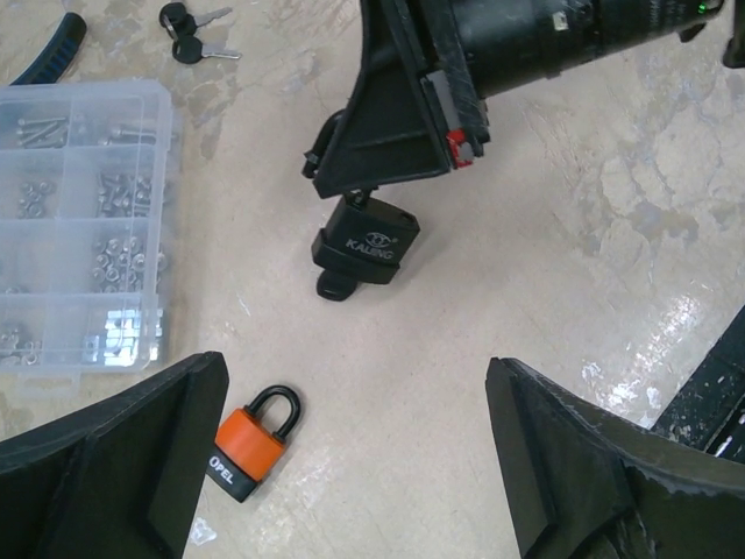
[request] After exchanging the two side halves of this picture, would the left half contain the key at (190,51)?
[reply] No
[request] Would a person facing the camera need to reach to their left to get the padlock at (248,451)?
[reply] No
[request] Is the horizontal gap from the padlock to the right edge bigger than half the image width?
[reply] Yes
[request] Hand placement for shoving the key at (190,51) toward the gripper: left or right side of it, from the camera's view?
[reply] Left
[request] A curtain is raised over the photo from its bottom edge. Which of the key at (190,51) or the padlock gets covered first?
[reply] The padlock
